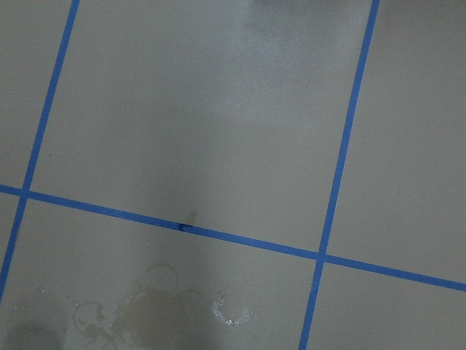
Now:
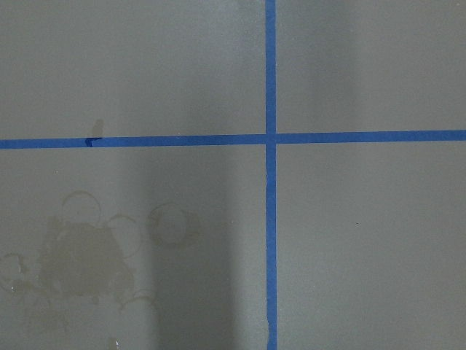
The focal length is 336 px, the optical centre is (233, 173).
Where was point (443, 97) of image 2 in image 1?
[446, 255]
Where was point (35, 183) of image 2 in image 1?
[128, 249]
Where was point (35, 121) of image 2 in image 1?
[140, 200]
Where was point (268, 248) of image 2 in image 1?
[302, 339]
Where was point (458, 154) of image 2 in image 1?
[448, 298]
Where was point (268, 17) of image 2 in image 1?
[337, 169]
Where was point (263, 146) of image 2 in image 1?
[314, 261]
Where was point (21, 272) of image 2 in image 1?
[97, 319]
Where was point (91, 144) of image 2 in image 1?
[182, 229]
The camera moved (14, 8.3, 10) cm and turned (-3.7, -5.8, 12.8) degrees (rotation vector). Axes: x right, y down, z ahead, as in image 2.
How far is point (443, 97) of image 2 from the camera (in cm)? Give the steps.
In image 1: (446, 255)
Lens distortion: small
Corrected for the turn = (446, 255) rotated by (3.7, 5.8, -12.8) degrees = (506, 182)
Parallax in y = 182 - 97 = 85 px
Pixels from centre = 182 - 173 = 9 px
Depth = (focal length * move down - pixels from centre * move ahead) / parallax = (336 * 8.3 - 9 * 10) / 85 = (2788.8 - 90) / 85 = 2698.8 / 85 = 31.8 cm
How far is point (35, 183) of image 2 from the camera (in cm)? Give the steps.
In image 1: (128, 249)
Lens distortion: small
Corrected for the turn = (128, 249) rotated by (3.7, 5.8, -12.8) degrees = (181, 242)
Parallax in x = 181 - 35 = 146 px
Pixels from centre = 181 - 233 = -52 px
Depth = (focal length * move right - pixels from centre * move ahead) / parallax = (336 * 14 - (-52) * 10) / 146 = (4704 - (-520)) / 146 = 5224 / 146 = 35.8 cm
